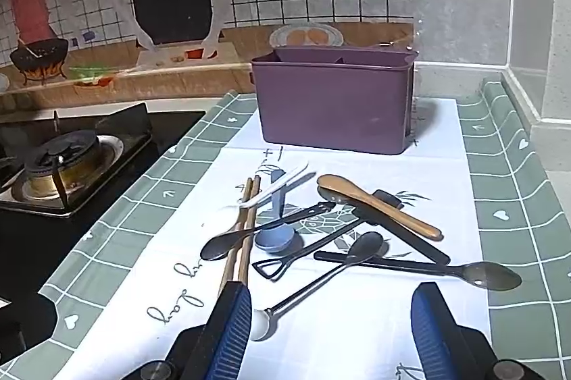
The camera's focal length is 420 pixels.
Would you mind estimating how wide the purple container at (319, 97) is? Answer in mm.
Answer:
Approximately 185 millimeters
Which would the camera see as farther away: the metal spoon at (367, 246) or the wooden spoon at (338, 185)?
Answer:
The wooden spoon
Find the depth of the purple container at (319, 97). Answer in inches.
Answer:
Approximately 18.4 inches
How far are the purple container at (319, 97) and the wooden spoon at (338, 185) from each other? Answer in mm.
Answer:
Approximately 115 millimeters
